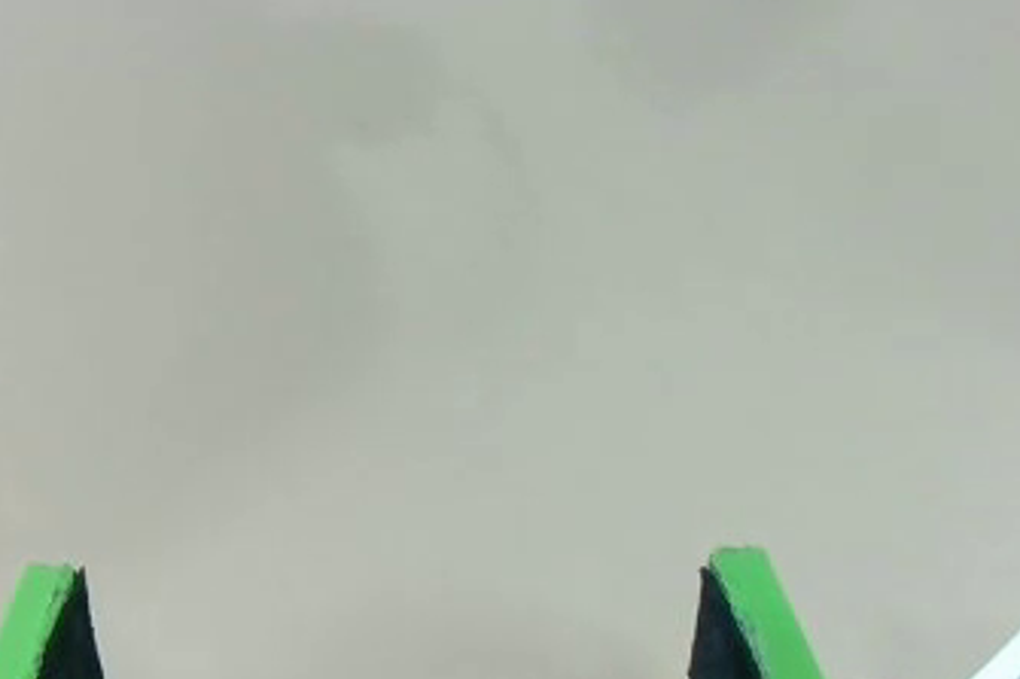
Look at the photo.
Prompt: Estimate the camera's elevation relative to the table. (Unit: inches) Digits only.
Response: 13.1

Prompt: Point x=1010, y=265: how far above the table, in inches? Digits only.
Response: 0.0

